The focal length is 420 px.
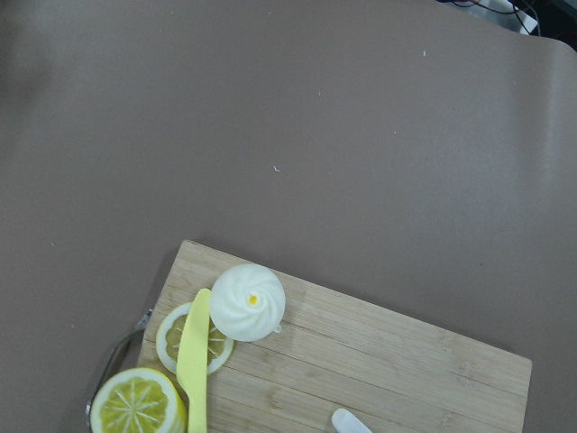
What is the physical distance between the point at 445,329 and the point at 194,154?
0.767ft

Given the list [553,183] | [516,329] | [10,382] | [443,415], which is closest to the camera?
[10,382]

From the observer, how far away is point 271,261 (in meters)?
0.32

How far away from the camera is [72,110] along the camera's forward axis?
1.059ft

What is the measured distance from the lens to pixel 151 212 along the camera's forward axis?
30.9 cm

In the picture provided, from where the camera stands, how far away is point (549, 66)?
0.41m

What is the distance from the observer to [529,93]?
1.314 ft

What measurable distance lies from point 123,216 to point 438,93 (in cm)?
29.2

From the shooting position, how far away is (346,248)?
0.33m

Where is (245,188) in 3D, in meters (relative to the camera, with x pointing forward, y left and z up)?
(0.328, 0.034, 0.024)

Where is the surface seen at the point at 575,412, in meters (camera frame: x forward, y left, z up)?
(0.324, -0.224, -0.151)

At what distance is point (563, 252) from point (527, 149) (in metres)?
0.10

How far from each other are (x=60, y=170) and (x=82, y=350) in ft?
0.43

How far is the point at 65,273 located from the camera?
0.943ft

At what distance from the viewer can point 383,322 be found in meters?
0.31

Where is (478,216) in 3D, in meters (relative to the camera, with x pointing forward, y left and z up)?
(0.357, -0.161, 0.002)

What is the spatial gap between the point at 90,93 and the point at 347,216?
22.5cm

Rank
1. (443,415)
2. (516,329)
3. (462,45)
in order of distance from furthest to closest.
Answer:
(462,45), (516,329), (443,415)

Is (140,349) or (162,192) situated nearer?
(140,349)

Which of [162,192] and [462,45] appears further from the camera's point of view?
[462,45]

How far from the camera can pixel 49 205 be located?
0.30m

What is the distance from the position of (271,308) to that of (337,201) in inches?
4.32

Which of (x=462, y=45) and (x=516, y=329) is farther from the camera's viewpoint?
(x=462, y=45)
